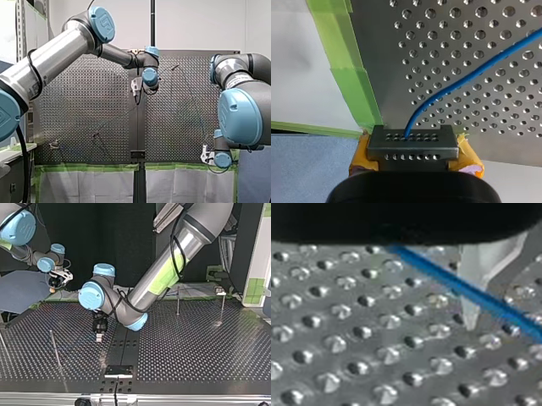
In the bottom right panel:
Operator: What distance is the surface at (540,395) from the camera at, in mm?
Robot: 216 mm
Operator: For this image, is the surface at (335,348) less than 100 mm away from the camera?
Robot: no
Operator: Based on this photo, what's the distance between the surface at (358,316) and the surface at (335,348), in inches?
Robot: 0.8 in
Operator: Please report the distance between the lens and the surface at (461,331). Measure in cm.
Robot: 23.4 cm
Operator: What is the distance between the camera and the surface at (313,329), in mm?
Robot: 213 mm
